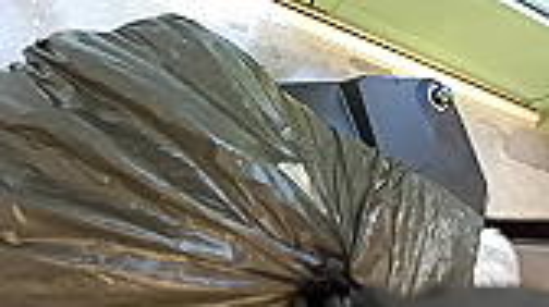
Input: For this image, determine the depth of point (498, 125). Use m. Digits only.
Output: 1.14
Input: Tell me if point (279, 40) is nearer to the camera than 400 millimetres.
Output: No
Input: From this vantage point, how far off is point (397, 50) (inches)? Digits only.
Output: 38
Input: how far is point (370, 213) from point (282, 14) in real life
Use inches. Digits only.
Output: 34
